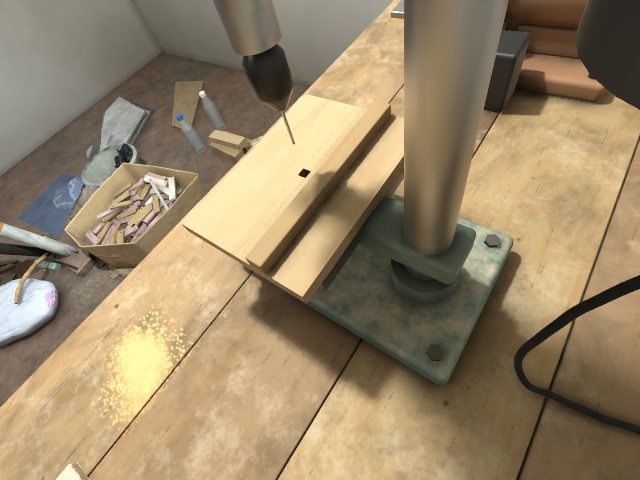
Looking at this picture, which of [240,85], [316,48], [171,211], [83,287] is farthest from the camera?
[240,85]

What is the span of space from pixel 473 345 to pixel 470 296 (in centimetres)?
5.1

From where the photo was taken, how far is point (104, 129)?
212.0 cm

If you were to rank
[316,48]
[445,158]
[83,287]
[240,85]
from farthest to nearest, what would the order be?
[240,85] > [316,48] > [83,287] > [445,158]

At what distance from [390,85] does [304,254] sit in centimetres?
44.8

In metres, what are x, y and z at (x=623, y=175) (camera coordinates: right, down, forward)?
(0.372, -0.079, 0.404)

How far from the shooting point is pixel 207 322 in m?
0.417

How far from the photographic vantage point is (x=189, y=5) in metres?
2.061

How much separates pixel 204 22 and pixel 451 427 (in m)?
2.529

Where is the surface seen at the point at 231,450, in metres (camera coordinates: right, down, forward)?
(-0.089, 0.212, 0.333)

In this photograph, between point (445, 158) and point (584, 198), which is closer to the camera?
point (445, 158)

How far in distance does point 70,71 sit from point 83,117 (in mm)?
296

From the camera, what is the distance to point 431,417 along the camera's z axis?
313mm

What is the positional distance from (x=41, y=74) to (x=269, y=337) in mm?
2759

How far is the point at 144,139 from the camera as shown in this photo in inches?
80.91

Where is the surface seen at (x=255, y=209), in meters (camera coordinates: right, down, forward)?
(-0.064, -0.030, 0.325)

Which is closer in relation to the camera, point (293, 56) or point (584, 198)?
point (584, 198)

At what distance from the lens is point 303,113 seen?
39.1cm

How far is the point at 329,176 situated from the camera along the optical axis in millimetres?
309

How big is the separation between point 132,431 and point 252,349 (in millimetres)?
154

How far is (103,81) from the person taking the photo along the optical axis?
2.444 metres

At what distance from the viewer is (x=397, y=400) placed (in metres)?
0.326
